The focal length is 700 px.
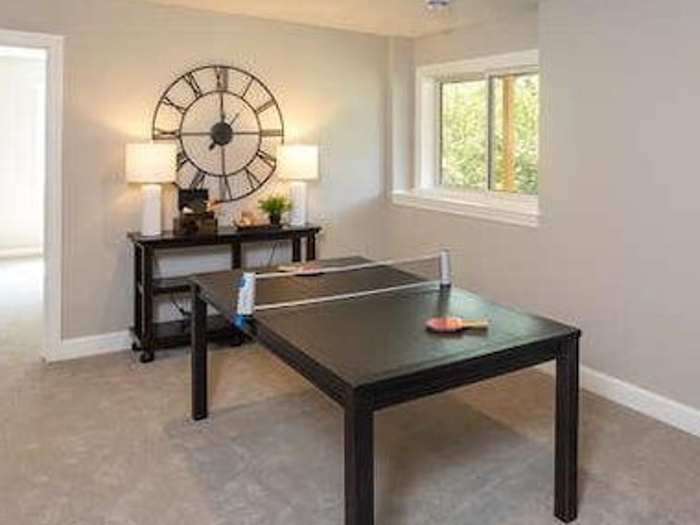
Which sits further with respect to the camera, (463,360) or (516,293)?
(516,293)

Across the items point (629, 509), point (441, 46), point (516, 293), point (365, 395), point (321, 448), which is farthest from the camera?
point (441, 46)

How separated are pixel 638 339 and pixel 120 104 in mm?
3312

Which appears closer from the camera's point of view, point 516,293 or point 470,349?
point 470,349

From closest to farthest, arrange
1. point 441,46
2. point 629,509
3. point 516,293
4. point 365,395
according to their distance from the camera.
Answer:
point 365,395 → point 629,509 → point 516,293 → point 441,46

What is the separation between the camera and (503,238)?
432 cm

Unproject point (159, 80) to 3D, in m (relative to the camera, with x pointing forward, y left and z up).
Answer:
(4.52, 1.18, 1.14)

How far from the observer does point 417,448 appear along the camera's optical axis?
120 inches

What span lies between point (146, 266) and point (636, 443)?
2846 mm

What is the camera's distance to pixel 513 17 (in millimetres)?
4313

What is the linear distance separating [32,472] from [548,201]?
9.39ft

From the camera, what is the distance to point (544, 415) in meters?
3.40

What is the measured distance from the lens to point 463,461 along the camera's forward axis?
9.58ft

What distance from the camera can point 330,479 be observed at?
9.15ft

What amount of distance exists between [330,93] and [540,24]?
1.74m

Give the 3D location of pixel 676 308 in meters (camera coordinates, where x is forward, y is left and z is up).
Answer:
(3.21, -1.57, -0.22)

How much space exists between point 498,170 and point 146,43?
239 centimetres

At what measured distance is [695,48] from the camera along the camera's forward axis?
3027 mm

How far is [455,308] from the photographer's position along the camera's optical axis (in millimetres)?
2685

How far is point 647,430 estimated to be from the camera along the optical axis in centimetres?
320

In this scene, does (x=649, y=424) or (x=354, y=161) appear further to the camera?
(x=354, y=161)

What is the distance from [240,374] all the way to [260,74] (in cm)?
206

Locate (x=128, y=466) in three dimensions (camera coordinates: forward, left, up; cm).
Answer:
(297, 90, -84)
